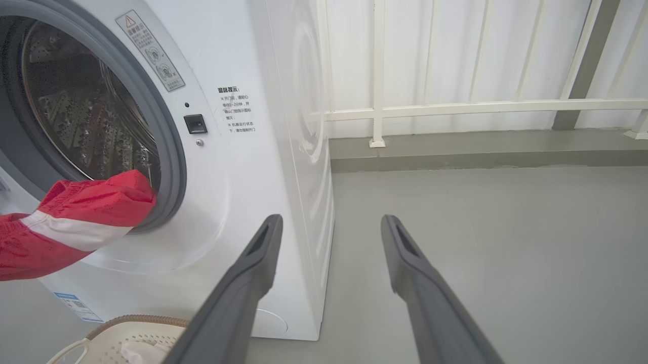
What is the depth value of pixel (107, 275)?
~17.5 in
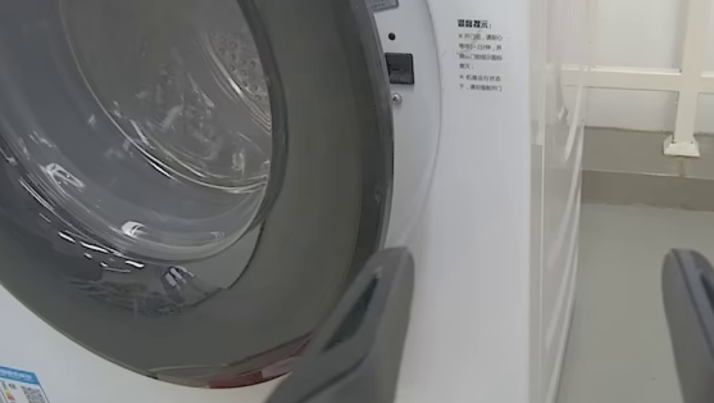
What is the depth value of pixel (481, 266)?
~18.3 in
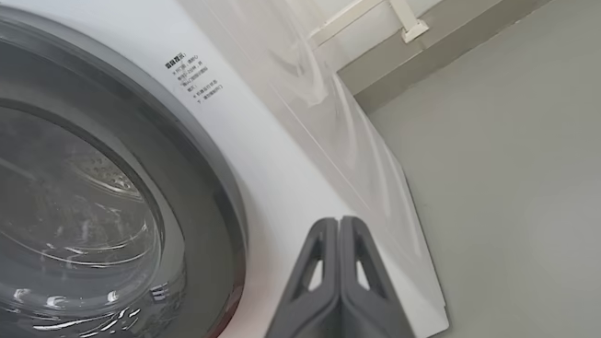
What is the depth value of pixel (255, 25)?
~21.2 in
